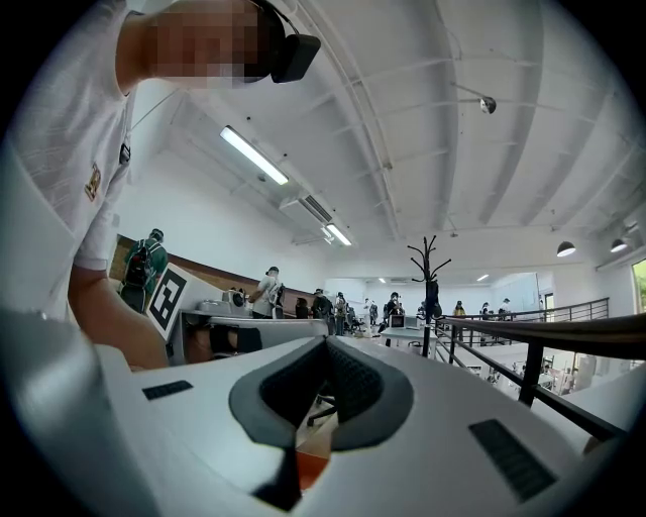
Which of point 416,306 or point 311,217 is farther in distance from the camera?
point 416,306

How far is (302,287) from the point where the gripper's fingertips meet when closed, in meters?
4.952

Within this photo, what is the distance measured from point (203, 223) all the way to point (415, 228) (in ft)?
19.185

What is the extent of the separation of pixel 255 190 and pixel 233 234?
45.08 inches

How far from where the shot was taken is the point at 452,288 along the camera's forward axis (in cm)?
458.8

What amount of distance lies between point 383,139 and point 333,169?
1.133 metres

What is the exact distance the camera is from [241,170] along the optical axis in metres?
2.728

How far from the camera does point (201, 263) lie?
2.602 m

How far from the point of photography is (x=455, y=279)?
460.4 centimetres

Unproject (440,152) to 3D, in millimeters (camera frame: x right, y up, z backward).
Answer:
(2083, 1886, -2040)

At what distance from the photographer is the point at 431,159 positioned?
2288 mm

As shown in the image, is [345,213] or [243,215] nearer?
[243,215]

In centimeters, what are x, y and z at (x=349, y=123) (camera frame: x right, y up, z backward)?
(36.4, 200.0, -183.7)

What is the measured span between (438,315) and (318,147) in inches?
118.98

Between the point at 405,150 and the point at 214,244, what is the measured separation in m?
4.233

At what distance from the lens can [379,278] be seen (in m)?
4.902

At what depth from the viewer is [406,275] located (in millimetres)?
4621

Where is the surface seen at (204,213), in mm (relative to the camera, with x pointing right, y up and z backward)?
(-2558, 920, -2659)

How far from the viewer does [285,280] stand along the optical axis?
4386 millimetres

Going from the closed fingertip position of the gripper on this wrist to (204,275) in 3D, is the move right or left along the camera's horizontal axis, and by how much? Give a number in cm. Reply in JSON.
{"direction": "left", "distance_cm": 248.4}

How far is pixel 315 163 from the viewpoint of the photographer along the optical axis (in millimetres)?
2747

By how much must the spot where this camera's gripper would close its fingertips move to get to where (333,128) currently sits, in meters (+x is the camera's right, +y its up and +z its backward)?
(0.139, 2.137, -1.934)

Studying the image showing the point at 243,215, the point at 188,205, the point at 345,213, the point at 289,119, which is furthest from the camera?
the point at 345,213

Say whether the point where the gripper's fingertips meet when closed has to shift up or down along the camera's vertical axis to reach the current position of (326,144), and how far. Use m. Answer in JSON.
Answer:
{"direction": "up", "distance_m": 2.043}

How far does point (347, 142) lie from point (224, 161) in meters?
2.457

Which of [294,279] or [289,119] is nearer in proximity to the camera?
[289,119]

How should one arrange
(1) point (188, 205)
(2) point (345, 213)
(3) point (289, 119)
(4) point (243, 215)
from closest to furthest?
(3) point (289, 119) → (1) point (188, 205) → (4) point (243, 215) → (2) point (345, 213)
